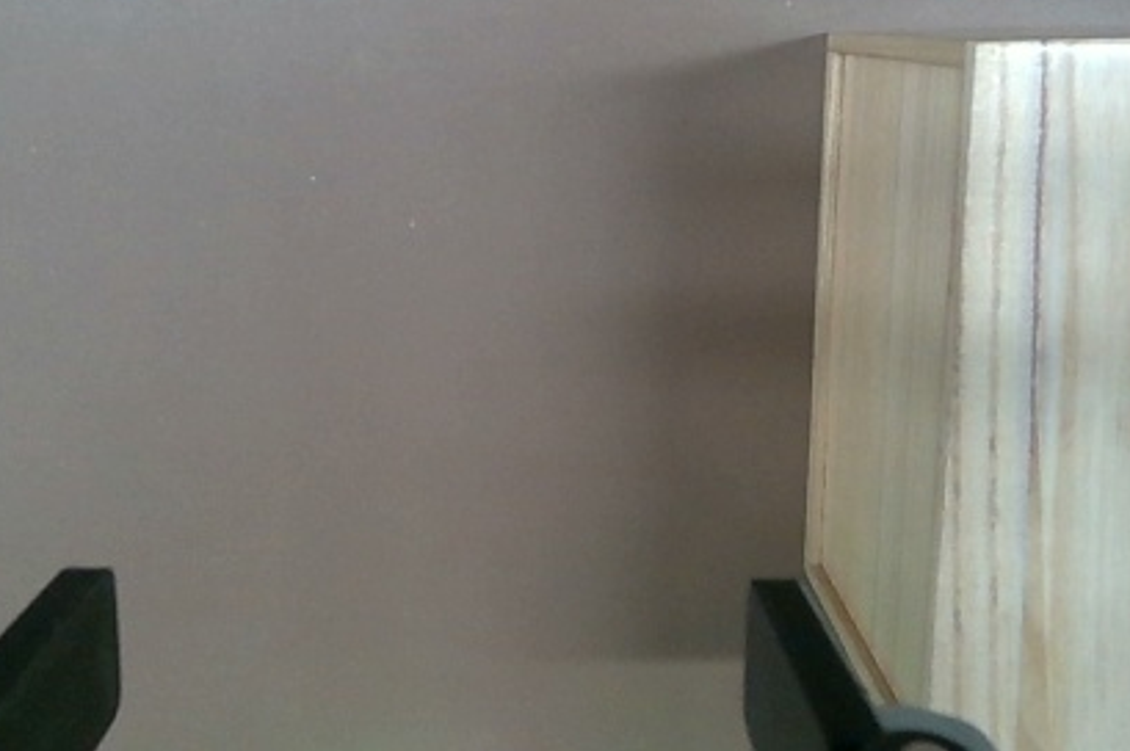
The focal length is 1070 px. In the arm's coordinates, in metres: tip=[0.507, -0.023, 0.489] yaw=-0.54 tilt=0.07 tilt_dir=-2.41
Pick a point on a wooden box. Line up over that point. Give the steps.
Wooden box: pixel (1089, 525)
Spot straight below the gripper: (501, 209)
Error right in the picture ≈ 0.258 m
Error up in the picture ≈ -0.115 m
Picture right, in the arm's axes = (cos(yaw), sin(yaw)) = (cos(-0.54), sin(-0.54)) = (0.858, -0.514)
Picture up, in the arm's axes = (-sin(yaw), cos(yaw)) = (0.514, 0.858)
Move = error right * picture right + error up * picture up = 0.258 * (0.858, -0.514) + (-0.115) * (0.514, 0.858) = (0.162, -0.231) m
New position = tip + move = (0.507, -0.023) + (0.162, -0.231) = (0.669, -0.254) m
Length of the move = sqrt(0.162^2 + (-0.231)^2) = 0.282 m
Lined up before moving (within 0.02 m)? 0.282 >= 0.02, so no
